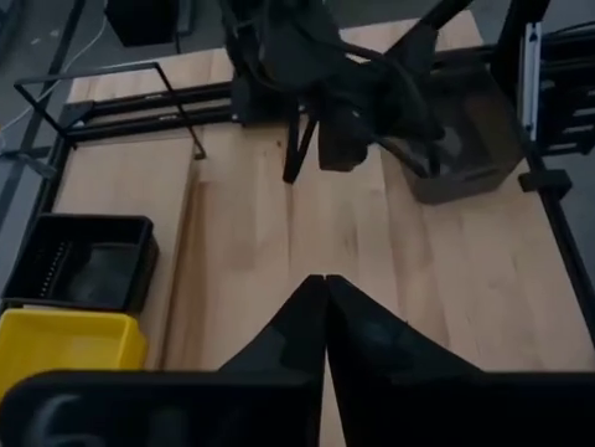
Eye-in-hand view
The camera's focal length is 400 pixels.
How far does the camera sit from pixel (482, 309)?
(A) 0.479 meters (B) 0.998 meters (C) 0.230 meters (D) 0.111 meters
A
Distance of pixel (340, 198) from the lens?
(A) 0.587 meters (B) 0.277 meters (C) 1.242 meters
A
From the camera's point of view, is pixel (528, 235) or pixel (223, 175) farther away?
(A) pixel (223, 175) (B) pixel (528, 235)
A
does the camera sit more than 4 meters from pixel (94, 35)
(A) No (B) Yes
A
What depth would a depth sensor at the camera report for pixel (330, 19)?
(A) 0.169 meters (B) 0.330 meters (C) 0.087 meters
B
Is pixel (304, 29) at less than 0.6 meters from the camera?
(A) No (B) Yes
B
